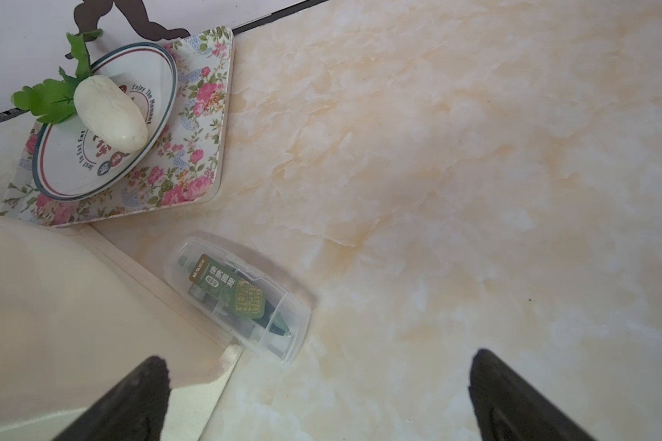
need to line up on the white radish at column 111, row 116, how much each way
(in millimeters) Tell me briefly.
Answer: Translate 211 millimeters left and 17 millimeters up.
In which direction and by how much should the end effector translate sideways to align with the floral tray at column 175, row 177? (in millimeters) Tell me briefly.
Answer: About 149 millimeters left.
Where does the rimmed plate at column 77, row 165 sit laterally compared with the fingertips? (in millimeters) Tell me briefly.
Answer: Maybe 284 millimeters left.
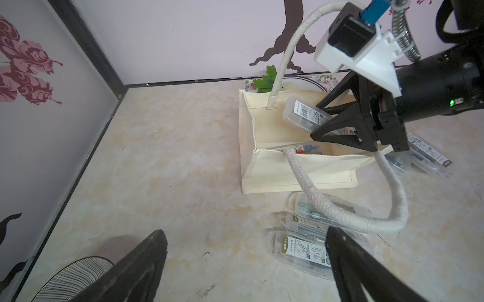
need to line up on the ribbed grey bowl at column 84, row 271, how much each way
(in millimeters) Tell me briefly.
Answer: Translate 219 millimeters left and 162 millimeters down.
